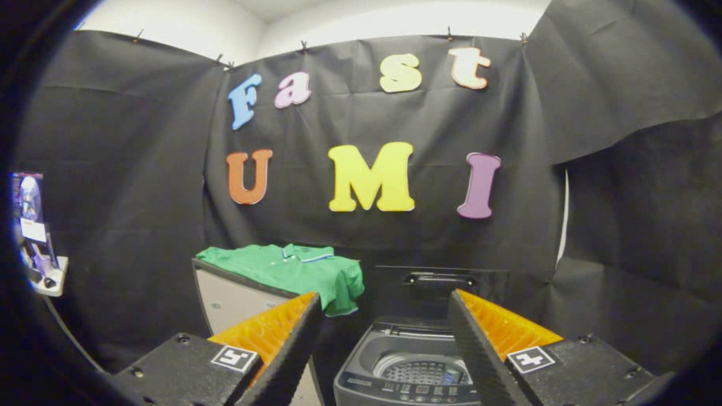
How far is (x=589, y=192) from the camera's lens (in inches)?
22.83

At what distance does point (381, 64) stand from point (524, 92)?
67.5 cm

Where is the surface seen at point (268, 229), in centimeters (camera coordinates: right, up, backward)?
(-46.5, -15.3, -120.0)

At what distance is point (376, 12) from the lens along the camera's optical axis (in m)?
1.096

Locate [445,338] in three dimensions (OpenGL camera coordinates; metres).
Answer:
(0.215, -0.426, -0.561)

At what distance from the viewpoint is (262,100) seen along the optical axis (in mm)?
1211

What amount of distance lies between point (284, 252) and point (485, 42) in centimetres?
134.8

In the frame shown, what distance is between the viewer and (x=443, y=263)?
95.8cm

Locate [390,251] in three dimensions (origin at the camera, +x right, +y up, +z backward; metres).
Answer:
(0.120, -0.231, -1.022)

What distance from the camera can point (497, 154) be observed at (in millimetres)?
883

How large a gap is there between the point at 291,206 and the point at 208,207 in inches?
23.70

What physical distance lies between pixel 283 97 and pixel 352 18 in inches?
29.76

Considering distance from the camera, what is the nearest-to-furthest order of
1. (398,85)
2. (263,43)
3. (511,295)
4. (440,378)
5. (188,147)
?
(440,378), (511,295), (398,85), (188,147), (263,43)

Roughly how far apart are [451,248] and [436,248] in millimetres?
61

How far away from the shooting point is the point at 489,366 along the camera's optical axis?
6.8 cm

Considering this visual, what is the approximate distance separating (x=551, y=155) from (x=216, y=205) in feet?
5.370

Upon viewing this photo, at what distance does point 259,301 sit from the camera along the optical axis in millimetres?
454

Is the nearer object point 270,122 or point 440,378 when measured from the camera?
point 440,378

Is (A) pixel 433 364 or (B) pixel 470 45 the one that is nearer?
(A) pixel 433 364

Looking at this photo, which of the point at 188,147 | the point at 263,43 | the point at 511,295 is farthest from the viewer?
the point at 263,43

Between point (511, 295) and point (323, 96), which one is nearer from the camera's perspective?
point (511, 295)

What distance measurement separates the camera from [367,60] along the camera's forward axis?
1038 mm

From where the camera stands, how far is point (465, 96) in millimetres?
903
